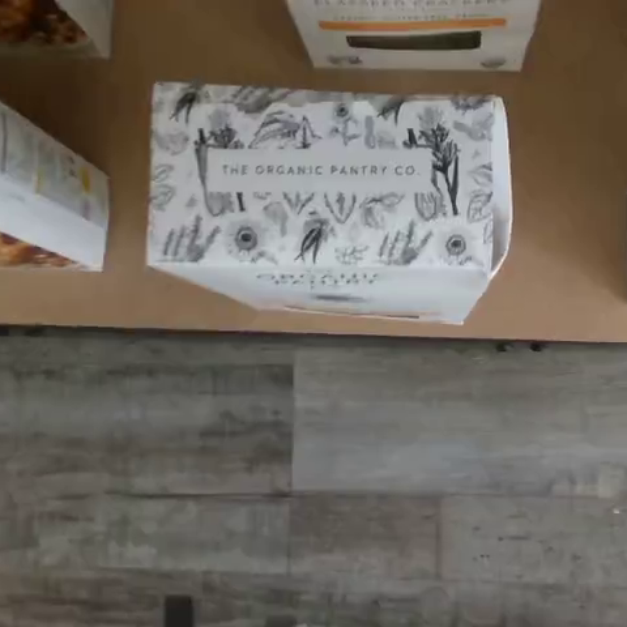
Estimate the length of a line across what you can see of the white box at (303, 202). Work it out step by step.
Physical span ≈ 12.2 cm
Edges: (152, 196), (511, 211)
Apparent span = √((511 - 152)² + (211 - 196)²) = 359 px
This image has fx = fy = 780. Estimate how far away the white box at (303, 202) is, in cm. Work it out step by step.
Depth = focal length × physical span / apparent span = 780 × 12.2 / 359 = 26.5 cm
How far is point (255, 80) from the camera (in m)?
0.461
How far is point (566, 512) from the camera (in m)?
0.498
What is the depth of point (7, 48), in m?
0.459
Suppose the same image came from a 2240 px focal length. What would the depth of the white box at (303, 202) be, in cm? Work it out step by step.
Depth = focal length × physical span / apparent span = 2240 × 12.2 / 359 = 76.1 cm
